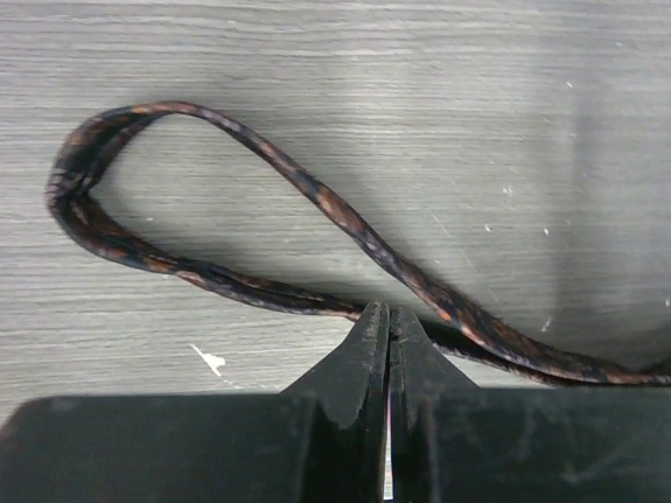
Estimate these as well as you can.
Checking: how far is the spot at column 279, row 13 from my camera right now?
24.0 cm
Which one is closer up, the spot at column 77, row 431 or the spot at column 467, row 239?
the spot at column 77, row 431
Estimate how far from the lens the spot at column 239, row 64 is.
24.5 cm
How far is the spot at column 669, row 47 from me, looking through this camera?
24.6 cm
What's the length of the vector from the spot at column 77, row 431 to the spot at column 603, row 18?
28.9 cm
